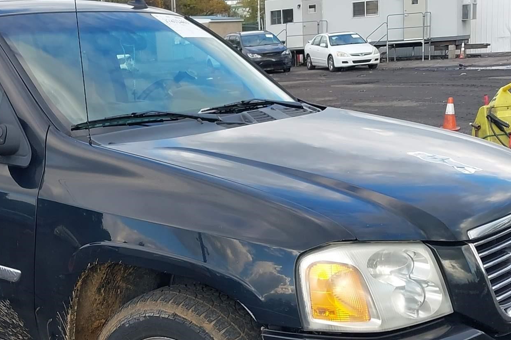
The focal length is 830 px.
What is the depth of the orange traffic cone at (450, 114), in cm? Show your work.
Edges: (448, 97), (454, 131)
Actual size ≈ 38.1 cm
Size in pixels = √((454 − 448)² + (131 − 97)²) = 35 px
Depth = focal length × actual size / size in pixels = 830 × 38.1 / 35 = 903.5 cm
